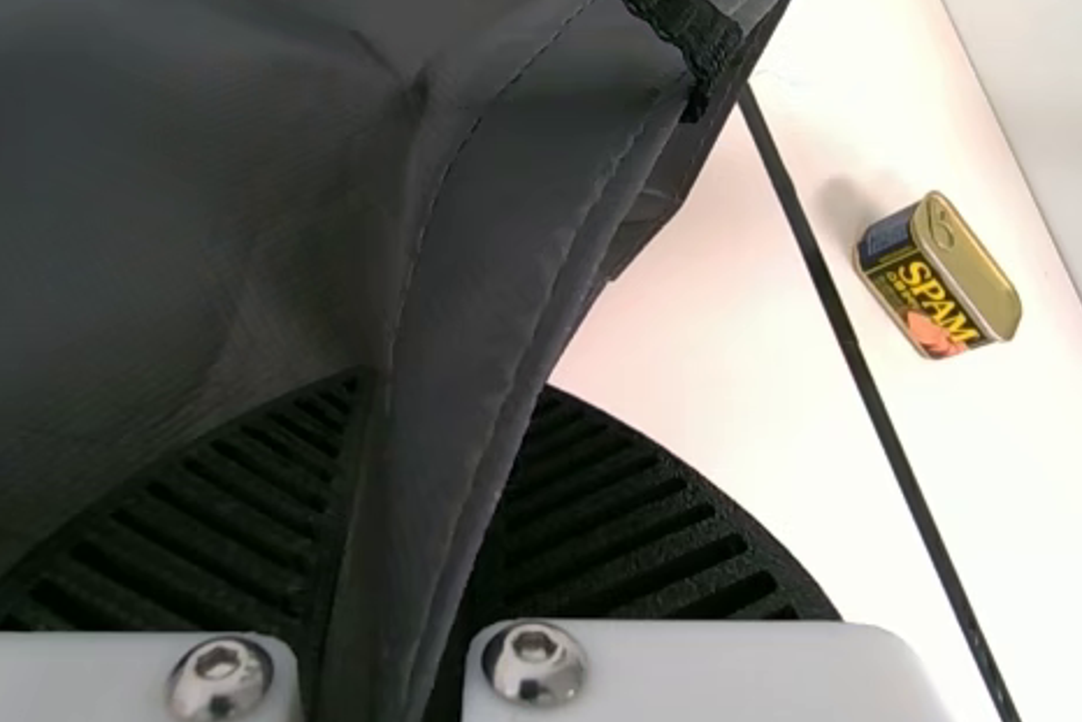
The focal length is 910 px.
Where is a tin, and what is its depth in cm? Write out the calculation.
Position in the image: (936, 279)
Endpoints: (889, 217), (985, 345)
Size in the image = sqrt((985 - 889)^2 + (345 - 217)^2) = 160 px
Physical size ≈ 9.6 cm
Depth = focal length * physical size / size in the image = 910 * 9.6 / 160 = 54.6 cm
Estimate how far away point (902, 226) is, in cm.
53.3
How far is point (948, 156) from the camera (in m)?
0.65
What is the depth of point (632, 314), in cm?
44.7
